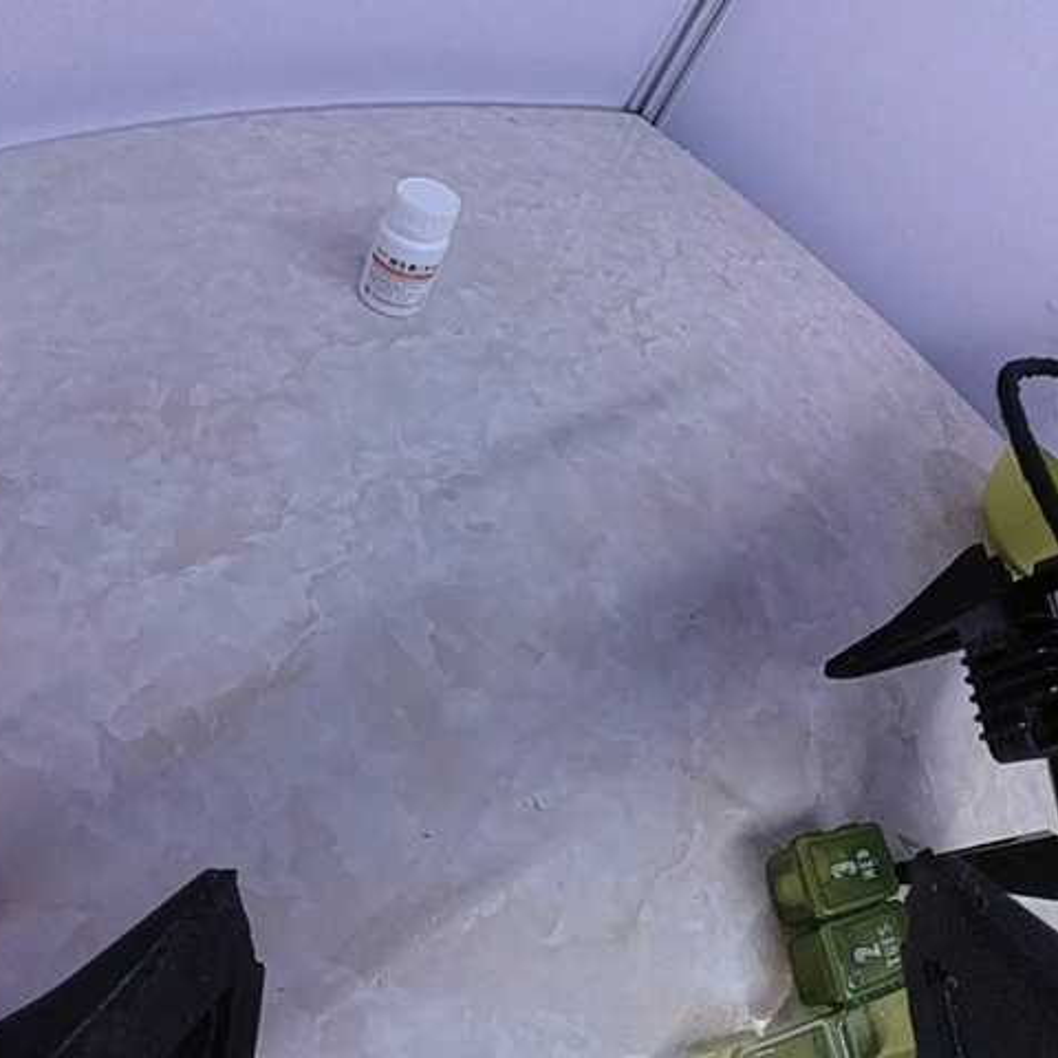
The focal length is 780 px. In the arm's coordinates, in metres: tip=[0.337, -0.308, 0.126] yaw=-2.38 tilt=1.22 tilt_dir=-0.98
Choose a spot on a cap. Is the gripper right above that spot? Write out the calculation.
Cap: at (422, 214)
Where the gripper would land: (391, 1002)
Error right in the image ≈ -0.040 m, ignoring height (the point only appears right of the landing spot because of the viewpoint)
Error up in the image ≈ 0.275 m
Image right, in the arm's axes = (cos(yaw), sin(yaw)) = (cos(-2.38), sin(-2.38)) = (-0.724, -0.690)
Image up, in the arm's axes = (-sin(yaw), cos(yaw)) = (0.690, -0.724)
Move = error right · image right + error up · image up = -0.040 · (-0.724, -0.690) + 0.275 · (0.690, -0.724) = (0.219, -0.171) m
Goal = tip + move = (0.337, -0.308) + (0.219, -0.171) = (0.556, -0.479) m
Distance to move = √(0.219² + (-0.171)²) = 0.278 m
Lined up (within 0.02 m)? 0.278 ≥ 0.02, so no
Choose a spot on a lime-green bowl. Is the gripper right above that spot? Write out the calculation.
Lime-green bowl: at (1019, 530)
Where the gripper would land: (391, 1002)
Error right in the image ≈ 0.350 m
Error up in the image ≈ 0.262 m
Image right, in the arm's axes = (cos(yaw), sin(yaw)) = (cos(-2.38), sin(-2.38)) = (-0.724, -0.690)
Image up, in the arm's axes = (-sin(yaw), cos(yaw)) = (0.690, -0.724)
Move = error right · image right + error up · image up = 0.350 · (-0.724, -0.690) + 0.262 · (0.690, -0.724) = (-0.073, -0.431) m
Goal = tip + move = (0.337, -0.308) + (-0.073, -0.431) = (0.264, -0.739) m
Distance to move = √((-0.073)² + (-0.431)²) = 0.437 m
Lined up (within 0.02 m)? 0.437 ≥ 0.02, so no
